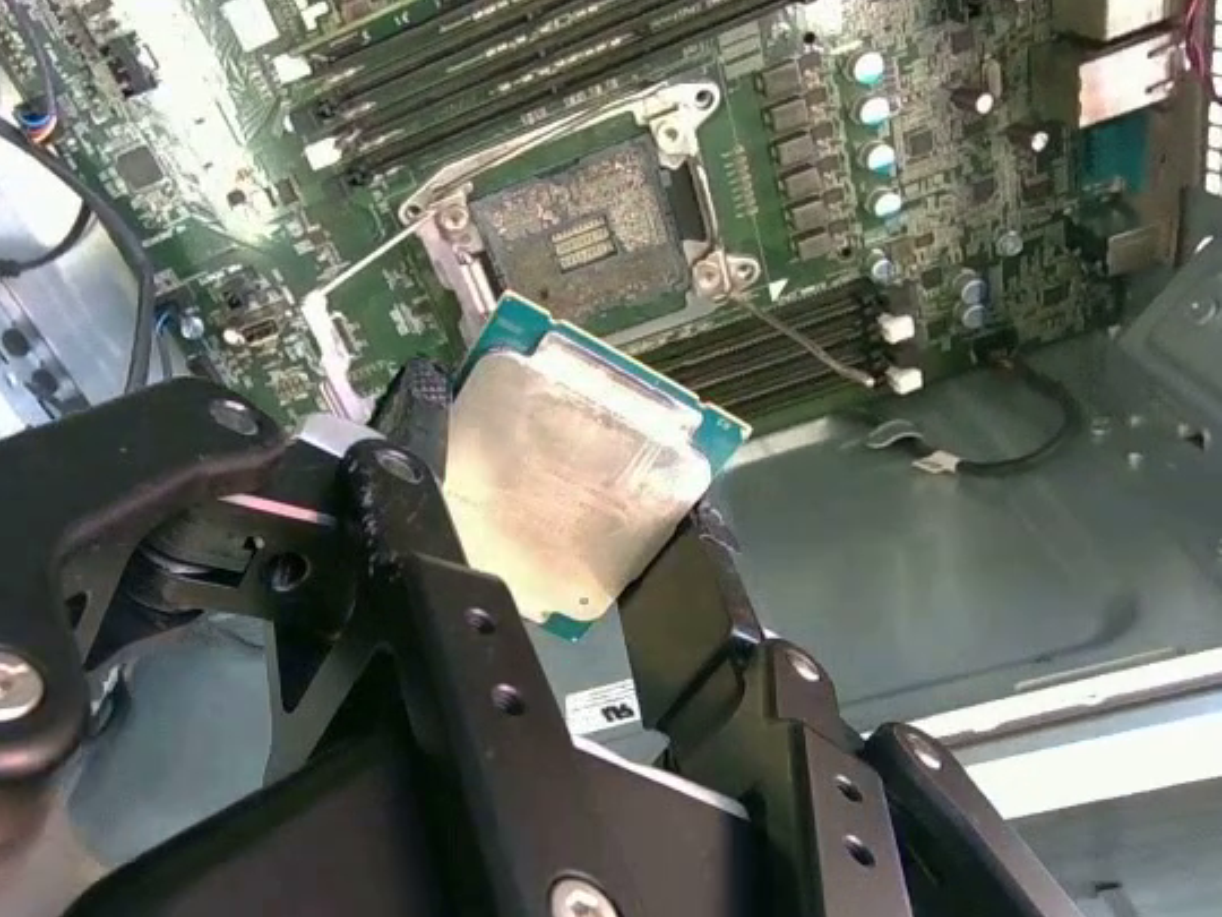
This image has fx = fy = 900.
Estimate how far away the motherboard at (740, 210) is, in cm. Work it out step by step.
Physical span ≈ 30.9 cm
Edges: (127, 210), (1137, 210)
Apparent span = 1137 - 127 = 1010 px
Depth = focal length * physical span / apparent span = 900 * 30.9 / 1010 = 27.5 cm
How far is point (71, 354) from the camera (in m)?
0.330
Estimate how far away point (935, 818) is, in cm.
10.1
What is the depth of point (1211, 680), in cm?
19.3
